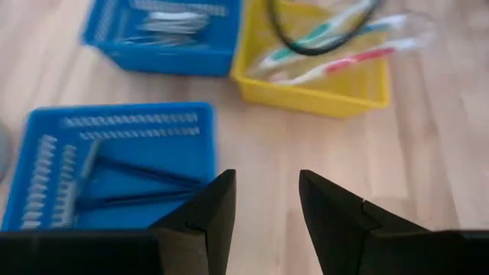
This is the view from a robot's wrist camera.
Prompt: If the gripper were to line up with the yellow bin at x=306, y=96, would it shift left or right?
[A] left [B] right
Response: B

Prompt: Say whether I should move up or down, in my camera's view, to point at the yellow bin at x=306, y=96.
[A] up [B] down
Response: A

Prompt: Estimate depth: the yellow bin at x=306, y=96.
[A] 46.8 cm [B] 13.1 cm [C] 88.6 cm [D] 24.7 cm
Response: D

